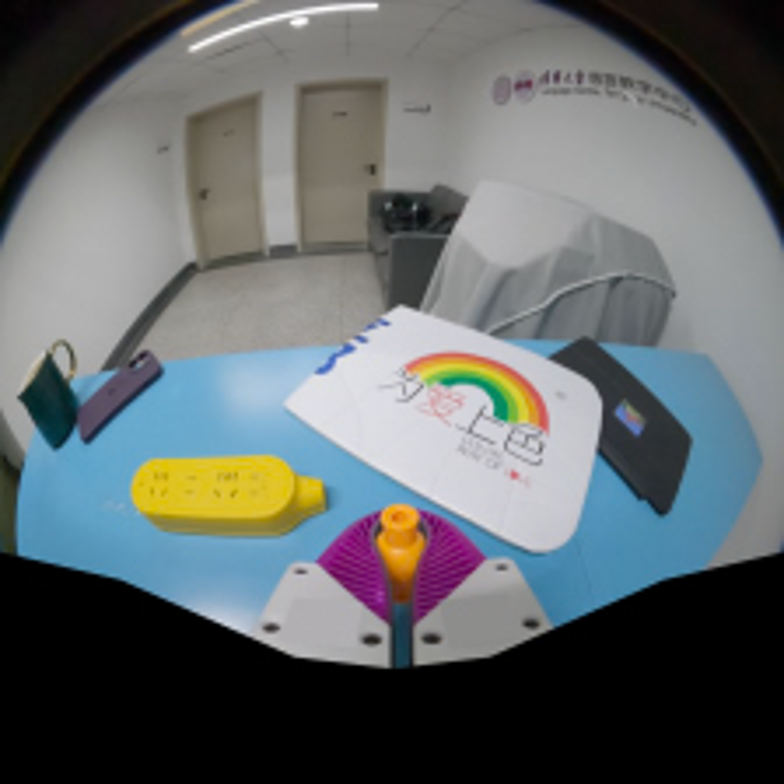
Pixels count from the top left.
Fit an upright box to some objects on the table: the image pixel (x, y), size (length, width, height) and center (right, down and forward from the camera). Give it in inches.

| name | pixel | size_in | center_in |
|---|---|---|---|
| yellow power strip | [250, 495] | [6.8, 2.1, 1.4] | [-5.3, 3.3, 7.7] |
| white rainbow print bag | [502, 435] | [11.4, 8.7, 0.8] | [2.7, 0.2, 11.7] |

